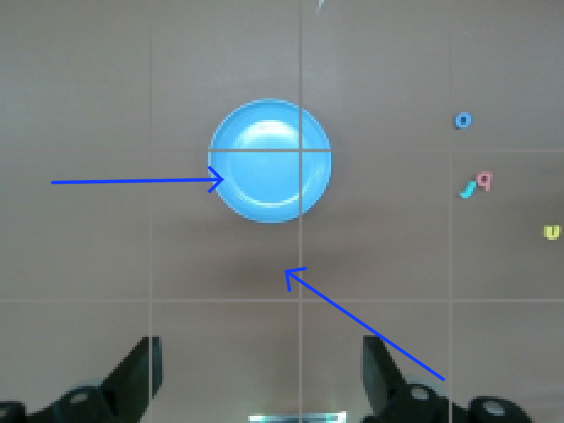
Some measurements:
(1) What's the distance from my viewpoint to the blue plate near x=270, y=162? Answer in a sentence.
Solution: From where the picture was taken, the blue plate near x=270, y=162 is about 566 mm away.
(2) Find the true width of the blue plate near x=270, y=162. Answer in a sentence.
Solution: The estimated width of the blue plate near x=270, y=162 is 199 mm.
